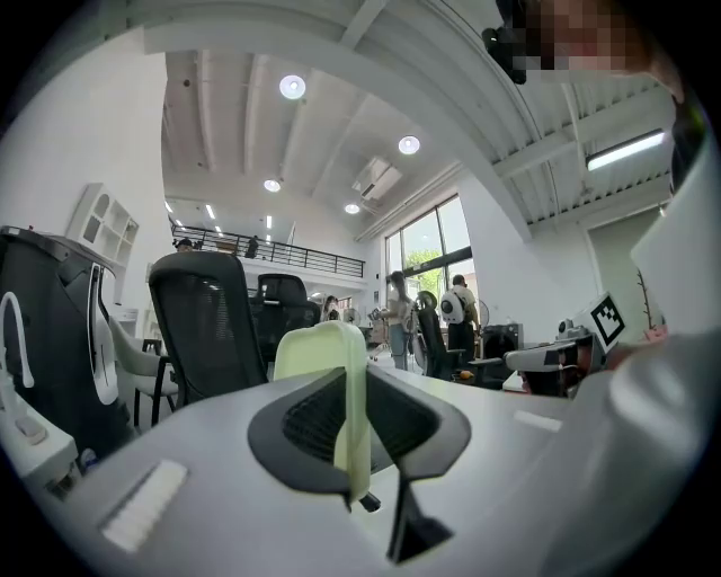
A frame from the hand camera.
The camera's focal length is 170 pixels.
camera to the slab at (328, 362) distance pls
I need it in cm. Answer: 11.7
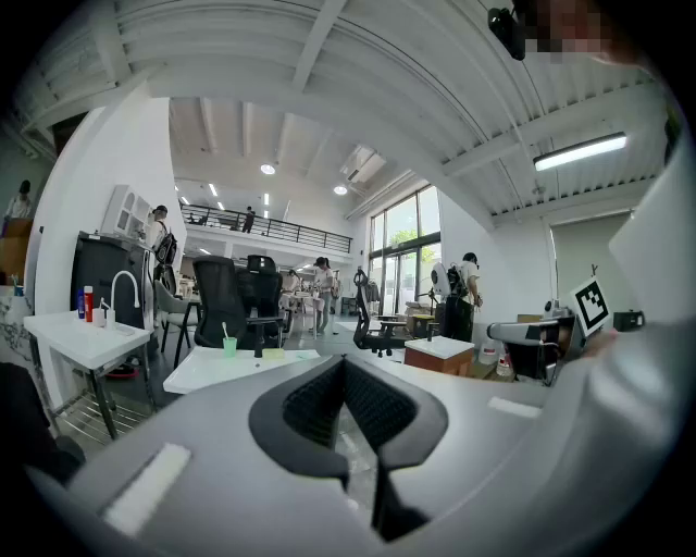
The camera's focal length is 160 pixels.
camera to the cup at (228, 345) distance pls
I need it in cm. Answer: 68.8
